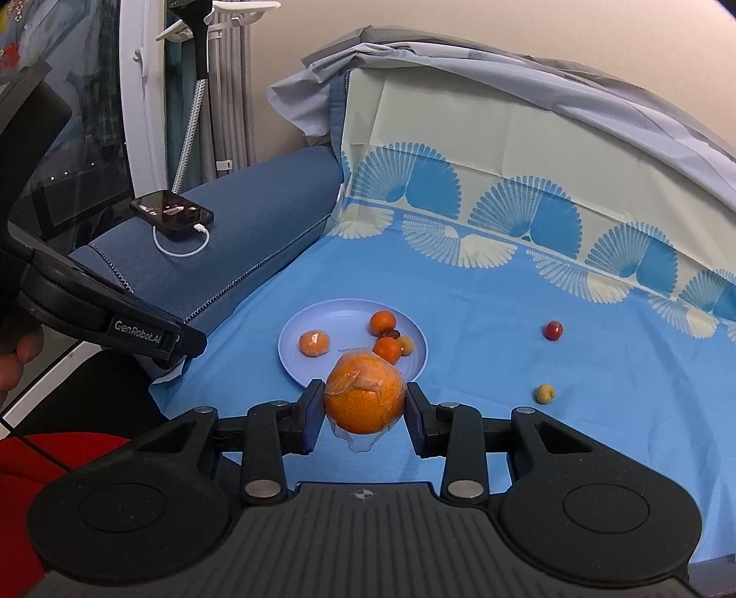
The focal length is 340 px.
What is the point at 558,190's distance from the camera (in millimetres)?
650

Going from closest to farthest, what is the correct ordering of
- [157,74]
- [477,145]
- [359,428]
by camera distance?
[359,428], [477,145], [157,74]

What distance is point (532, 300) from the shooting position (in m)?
0.588

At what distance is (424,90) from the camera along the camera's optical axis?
667 millimetres

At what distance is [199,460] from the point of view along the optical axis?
0.065 meters

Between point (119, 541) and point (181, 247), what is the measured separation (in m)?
0.447

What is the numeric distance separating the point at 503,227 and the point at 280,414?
75.3 centimetres

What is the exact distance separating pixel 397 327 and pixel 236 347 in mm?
233

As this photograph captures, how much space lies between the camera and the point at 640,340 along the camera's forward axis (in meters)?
0.496

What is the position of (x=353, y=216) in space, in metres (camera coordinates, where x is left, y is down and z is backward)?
(0.032, -0.221, -0.812)

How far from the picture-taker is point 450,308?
0.566 m

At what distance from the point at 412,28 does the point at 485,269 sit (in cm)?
69.5

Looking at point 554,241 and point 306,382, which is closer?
point 306,382

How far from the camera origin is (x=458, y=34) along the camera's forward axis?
669mm

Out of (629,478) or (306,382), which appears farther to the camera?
(306,382)

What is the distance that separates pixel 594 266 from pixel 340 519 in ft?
2.755

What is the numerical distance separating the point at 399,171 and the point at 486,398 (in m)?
0.561

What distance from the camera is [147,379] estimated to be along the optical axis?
1.215 ft

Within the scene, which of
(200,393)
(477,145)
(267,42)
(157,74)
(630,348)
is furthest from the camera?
(267,42)

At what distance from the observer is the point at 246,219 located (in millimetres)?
526

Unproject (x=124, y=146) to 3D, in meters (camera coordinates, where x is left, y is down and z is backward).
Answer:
(0.844, -0.566, -0.877)

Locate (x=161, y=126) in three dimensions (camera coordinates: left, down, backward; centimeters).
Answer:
(67.3, -59.7, -86.2)

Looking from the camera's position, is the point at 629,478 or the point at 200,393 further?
the point at 200,393
